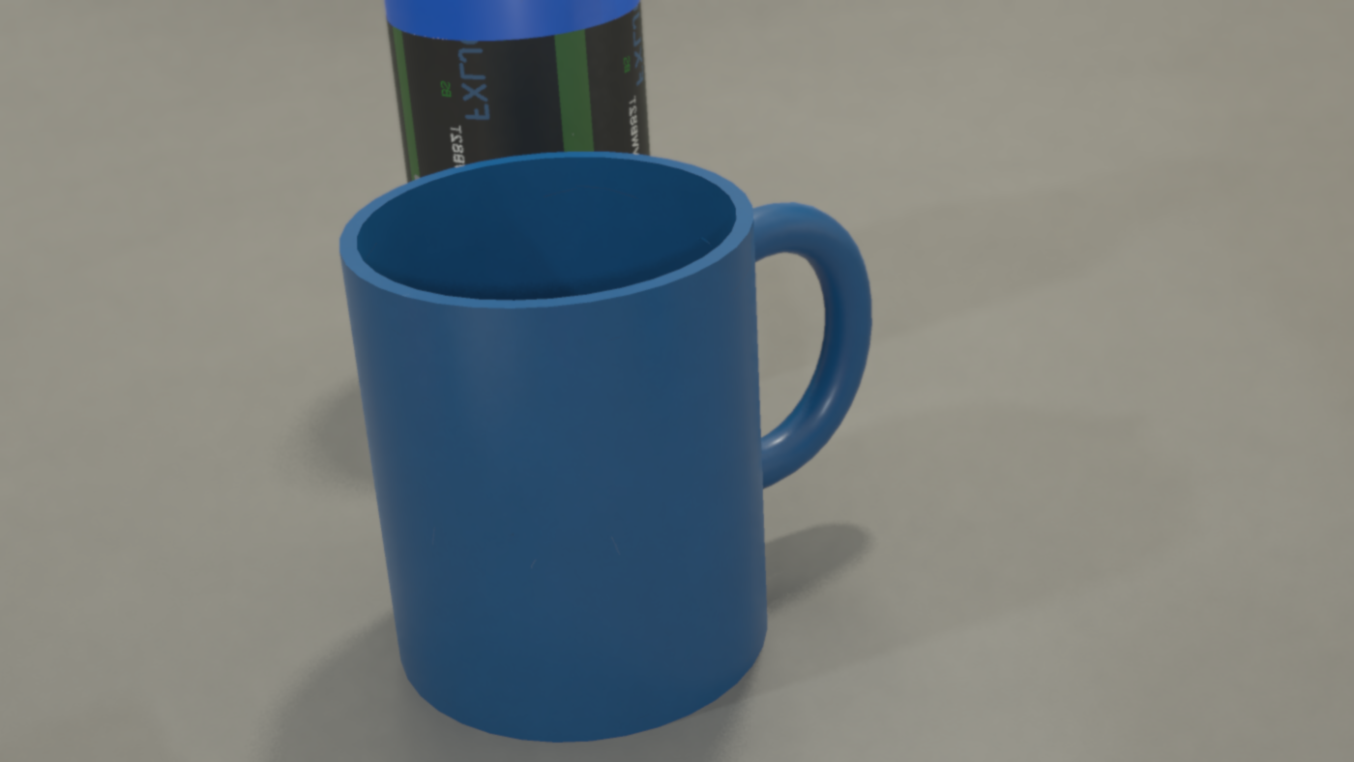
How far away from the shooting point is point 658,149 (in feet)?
1.959

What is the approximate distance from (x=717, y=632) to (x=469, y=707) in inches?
1.85

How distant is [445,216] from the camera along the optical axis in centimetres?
33.6

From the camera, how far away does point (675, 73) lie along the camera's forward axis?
0.674 metres

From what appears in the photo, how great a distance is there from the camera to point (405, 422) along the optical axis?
0.297 metres

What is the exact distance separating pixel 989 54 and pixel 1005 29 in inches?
1.37

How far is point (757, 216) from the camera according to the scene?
33.5cm

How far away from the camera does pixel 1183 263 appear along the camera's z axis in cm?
49.0

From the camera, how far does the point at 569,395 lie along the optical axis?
0.285 m

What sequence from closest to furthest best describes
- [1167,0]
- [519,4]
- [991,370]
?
[519,4] < [991,370] < [1167,0]

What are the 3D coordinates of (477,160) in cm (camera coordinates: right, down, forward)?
(-4.4, -4.8, 38.6)

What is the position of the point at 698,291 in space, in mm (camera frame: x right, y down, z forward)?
(4, -15, 288)

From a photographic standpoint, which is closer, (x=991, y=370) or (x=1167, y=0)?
(x=991, y=370)

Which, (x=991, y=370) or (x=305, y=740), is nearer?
(x=305, y=740)

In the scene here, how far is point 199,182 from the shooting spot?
59.1 cm

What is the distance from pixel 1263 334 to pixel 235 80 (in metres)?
0.420

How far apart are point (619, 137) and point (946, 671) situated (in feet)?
0.464

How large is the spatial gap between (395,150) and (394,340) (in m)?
0.332

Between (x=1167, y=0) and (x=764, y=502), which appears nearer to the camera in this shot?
(x=764, y=502)

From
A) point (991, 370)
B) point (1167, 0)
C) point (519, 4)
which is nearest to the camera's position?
point (519, 4)

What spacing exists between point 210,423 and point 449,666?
0.473 feet

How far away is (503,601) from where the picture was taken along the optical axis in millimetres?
304

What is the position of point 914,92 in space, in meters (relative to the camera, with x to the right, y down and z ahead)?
(0.086, -0.104, 0.638)
